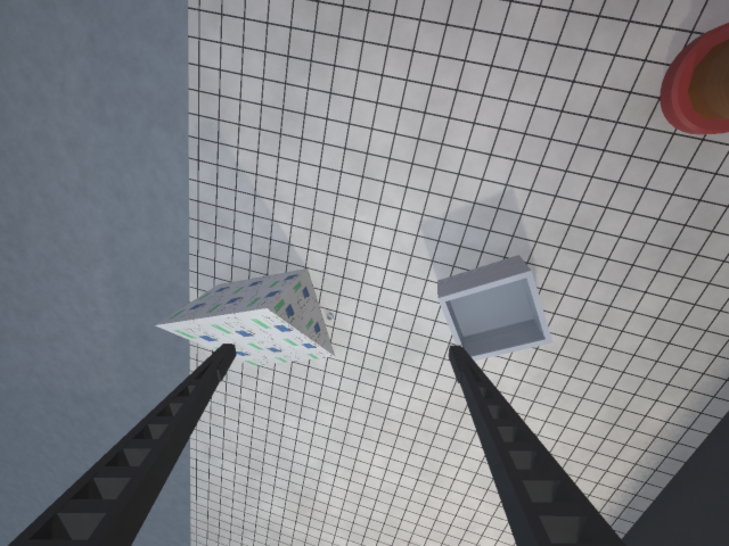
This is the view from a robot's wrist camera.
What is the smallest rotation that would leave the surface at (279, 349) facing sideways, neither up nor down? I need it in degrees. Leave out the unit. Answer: 50
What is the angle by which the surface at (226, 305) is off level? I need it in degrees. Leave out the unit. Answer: 90
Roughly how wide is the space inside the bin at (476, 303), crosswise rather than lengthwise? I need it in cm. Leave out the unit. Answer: 7.7
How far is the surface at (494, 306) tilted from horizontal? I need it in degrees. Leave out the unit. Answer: 0
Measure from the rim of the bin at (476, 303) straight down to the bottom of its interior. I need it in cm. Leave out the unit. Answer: 4.8
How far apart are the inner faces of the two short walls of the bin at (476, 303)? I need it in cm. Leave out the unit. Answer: 8.8
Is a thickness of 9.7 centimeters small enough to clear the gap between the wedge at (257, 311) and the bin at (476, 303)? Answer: Yep
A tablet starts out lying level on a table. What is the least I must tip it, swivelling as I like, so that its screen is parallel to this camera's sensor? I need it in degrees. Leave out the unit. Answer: 23
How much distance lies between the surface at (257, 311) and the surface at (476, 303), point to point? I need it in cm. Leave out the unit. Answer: 26.2
